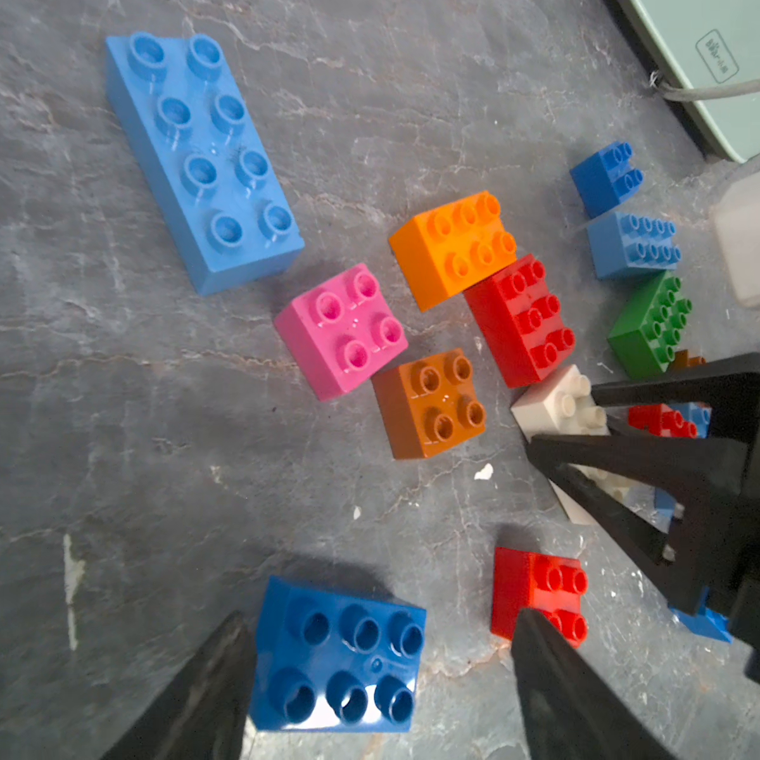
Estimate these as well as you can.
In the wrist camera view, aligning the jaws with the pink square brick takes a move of 1.3 centimetres left and 4.1 centimetres up.
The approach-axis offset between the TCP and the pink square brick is 6.6 centimetres.
